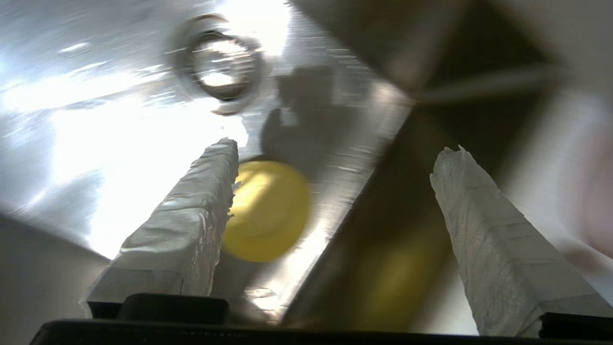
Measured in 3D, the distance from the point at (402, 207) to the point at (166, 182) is 284 millimetres.
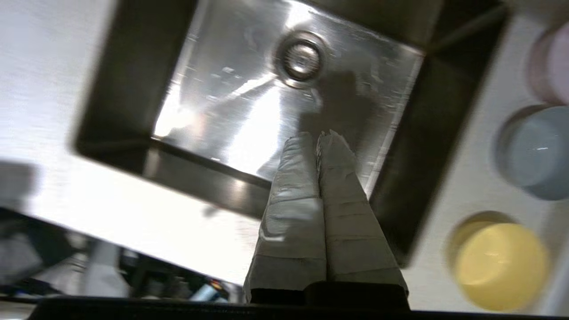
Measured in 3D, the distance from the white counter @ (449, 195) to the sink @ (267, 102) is 382 millimetres.
